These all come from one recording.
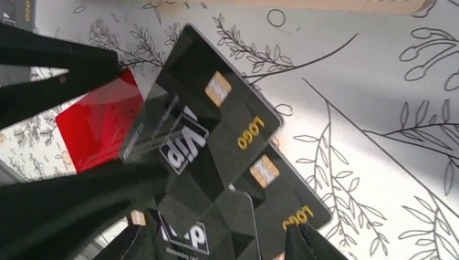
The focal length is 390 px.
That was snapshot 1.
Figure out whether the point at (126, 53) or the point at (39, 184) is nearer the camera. The point at (39, 184).
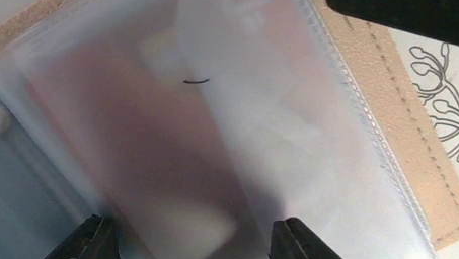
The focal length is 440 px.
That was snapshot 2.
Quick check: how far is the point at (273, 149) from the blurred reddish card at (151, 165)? 1.0 inches.
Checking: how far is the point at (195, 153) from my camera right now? 3.7 inches.
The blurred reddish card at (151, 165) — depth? 3.6 inches.
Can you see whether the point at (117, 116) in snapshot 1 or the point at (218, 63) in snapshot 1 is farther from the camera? The point at (117, 116) in snapshot 1.
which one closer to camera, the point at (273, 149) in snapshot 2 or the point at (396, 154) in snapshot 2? The point at (273, 149) in snapshot 2.
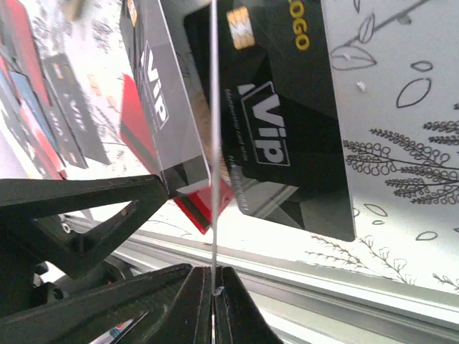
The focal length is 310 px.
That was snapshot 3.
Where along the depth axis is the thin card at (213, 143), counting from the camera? 5.1 inches.
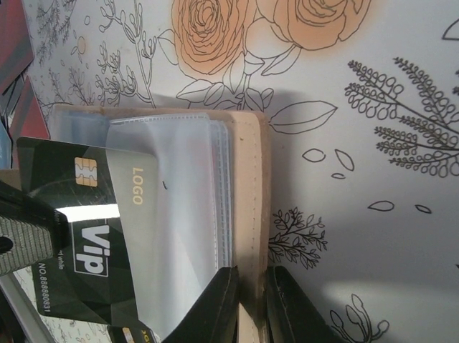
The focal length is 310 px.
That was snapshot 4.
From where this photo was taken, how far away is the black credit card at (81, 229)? 5.1 inches.
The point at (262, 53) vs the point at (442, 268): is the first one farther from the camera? Yes.
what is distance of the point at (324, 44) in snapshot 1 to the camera 4.6 inches.
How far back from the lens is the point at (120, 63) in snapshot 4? 5.6 inches.
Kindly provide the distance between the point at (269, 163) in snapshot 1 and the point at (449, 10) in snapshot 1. 2.9 inches.
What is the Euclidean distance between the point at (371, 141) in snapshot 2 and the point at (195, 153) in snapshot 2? 1.6 inches.
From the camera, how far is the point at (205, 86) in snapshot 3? 4.7 inches.
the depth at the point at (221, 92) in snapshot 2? 3.6 inches.
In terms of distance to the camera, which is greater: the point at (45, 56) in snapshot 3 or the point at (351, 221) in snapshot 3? The point at (45, 56) in snapshot 3.
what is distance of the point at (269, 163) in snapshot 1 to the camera 5.7 inches.
